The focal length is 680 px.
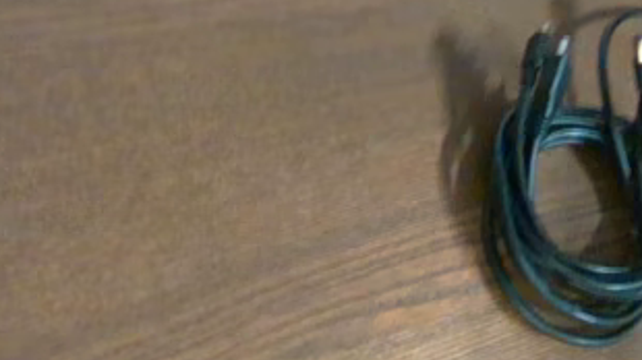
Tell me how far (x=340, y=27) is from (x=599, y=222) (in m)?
0.176

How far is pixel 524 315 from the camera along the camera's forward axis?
1.038 ft

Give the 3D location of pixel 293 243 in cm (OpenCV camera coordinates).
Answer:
(-1.2, 2.9, 30.7)

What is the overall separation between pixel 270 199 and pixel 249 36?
0.088 meters

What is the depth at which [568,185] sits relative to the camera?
1.181ft

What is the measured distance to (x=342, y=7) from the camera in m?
0.365

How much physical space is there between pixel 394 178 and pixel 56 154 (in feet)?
0.506

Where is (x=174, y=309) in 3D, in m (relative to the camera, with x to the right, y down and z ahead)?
(-0.060, 0.053, 0.283)

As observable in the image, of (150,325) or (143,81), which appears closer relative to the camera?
(150,325)

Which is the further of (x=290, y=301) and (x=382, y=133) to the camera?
(x=382, y=133)

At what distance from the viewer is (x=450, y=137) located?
0.351m

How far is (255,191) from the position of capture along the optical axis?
31.2cm

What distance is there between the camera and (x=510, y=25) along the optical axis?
393mm

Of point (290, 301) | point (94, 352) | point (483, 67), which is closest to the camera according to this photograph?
point (94, 352)

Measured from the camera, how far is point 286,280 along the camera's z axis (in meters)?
0.299

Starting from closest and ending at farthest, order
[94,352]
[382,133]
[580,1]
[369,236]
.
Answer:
[94,352], [369,236], [382,133], [580,1]

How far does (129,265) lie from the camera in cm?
28.5

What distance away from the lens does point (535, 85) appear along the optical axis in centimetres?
33.7

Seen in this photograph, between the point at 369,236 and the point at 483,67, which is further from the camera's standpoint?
the point at 483,67

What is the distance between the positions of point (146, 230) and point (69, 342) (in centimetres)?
5.3

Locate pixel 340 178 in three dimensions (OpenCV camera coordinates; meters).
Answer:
(0.010, 0.000, 0.326)

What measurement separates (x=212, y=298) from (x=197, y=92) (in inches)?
3.90

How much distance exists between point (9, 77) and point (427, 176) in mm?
198
